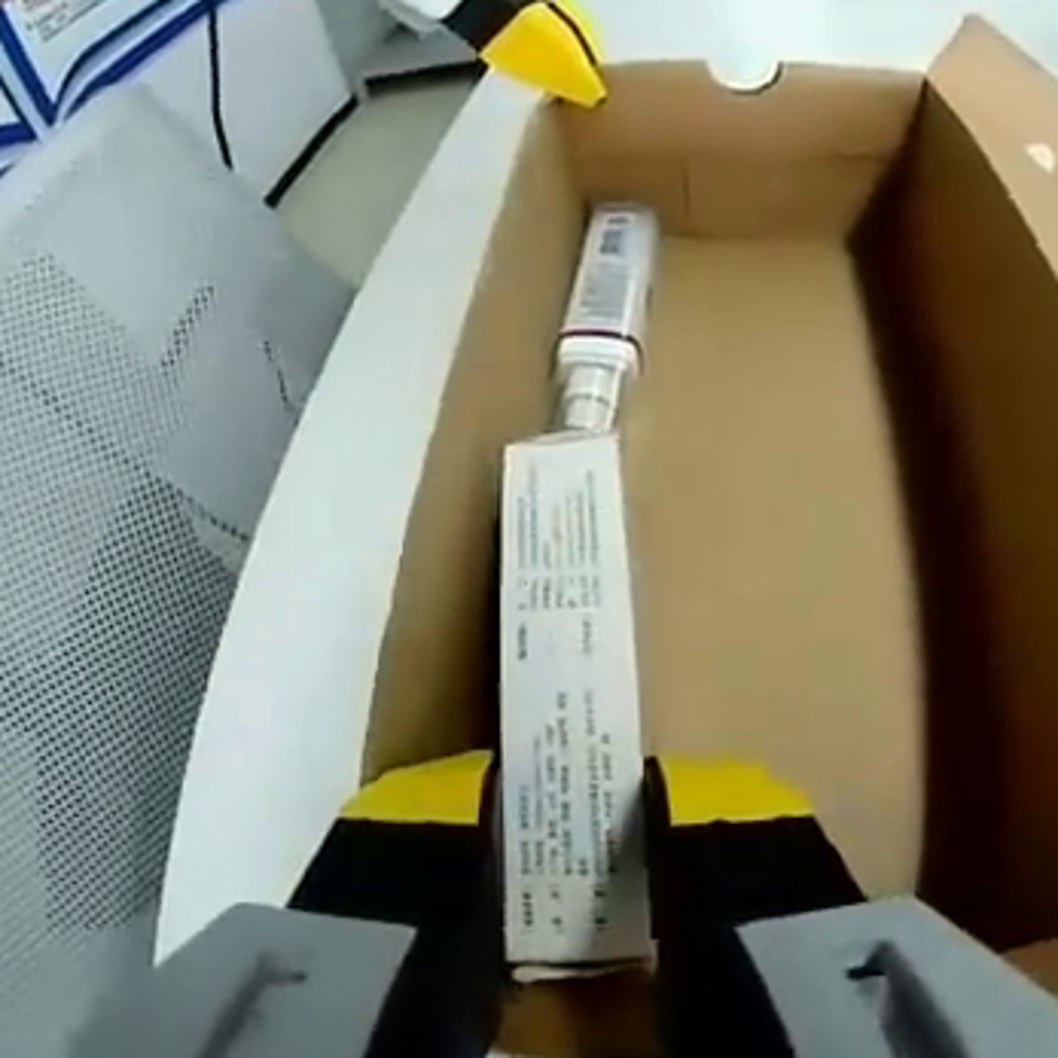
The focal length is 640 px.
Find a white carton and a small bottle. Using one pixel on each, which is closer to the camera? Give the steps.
White carton: pixel (568, 687), depth ≈ 12.1 cm
Small bottle: pixel (596, 358), depth ≈ 21.2 cm
Comparison: 12.1 < 21.2
Closer to the camera: white carton
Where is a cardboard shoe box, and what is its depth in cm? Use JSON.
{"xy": [989, 571], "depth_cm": 16.1}
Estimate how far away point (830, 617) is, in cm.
18.1
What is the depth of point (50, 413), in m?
0.19
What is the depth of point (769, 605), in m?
0.19
